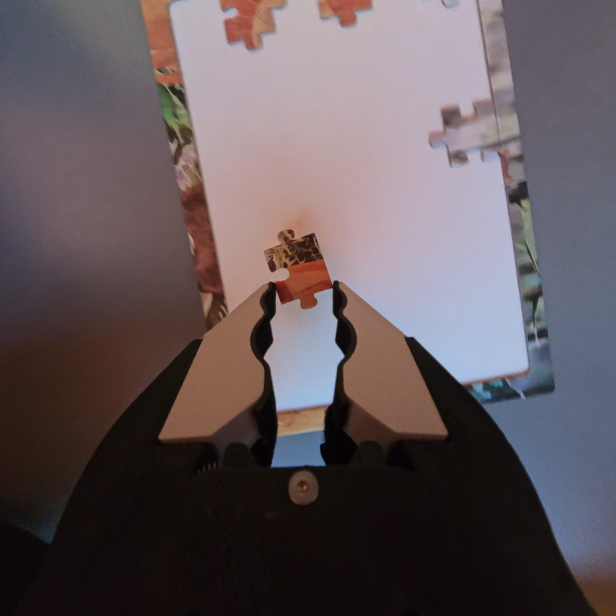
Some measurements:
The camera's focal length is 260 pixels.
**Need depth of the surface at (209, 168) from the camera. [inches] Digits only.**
6.6

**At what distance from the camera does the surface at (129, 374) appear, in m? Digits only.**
0.178

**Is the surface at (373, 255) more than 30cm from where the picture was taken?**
No.

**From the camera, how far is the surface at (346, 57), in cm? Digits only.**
16.1

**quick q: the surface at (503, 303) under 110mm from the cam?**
No.

